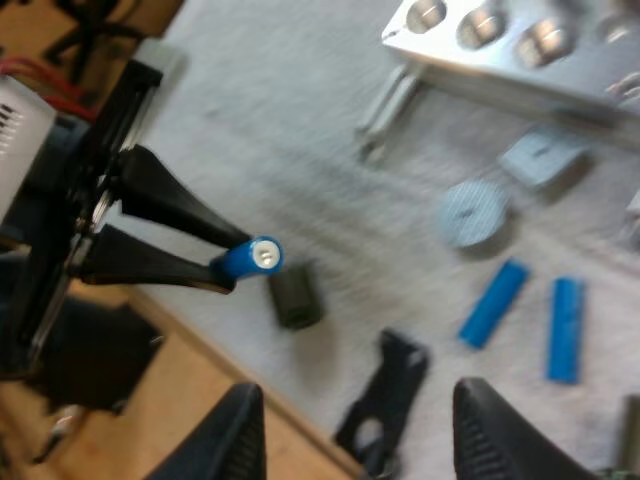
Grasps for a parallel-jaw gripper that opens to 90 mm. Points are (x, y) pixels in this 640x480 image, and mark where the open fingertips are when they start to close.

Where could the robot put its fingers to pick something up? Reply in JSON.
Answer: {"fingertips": [[439, 241], [525, 212]]}

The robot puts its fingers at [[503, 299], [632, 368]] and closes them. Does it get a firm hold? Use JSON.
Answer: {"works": false, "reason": "blocked"}

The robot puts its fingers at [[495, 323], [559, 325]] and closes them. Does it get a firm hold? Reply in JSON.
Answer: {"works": false, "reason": "finger_hits_object"}

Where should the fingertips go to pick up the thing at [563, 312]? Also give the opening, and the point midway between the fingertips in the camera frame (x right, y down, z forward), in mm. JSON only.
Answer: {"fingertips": [[534, 329], [600, 334]], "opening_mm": 38, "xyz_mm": [146, 50, 376]}

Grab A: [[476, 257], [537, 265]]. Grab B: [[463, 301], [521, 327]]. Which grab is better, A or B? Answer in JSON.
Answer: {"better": "B", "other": "slips"}

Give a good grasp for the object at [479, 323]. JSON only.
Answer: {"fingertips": [[471, 293], [521, 321]]}

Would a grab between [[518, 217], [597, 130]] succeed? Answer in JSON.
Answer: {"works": false, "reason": "blocked"}

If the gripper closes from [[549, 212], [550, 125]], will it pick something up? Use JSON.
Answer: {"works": false, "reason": "blocked"}

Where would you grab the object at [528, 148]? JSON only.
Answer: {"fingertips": [[514, 140], [586, 199]]}

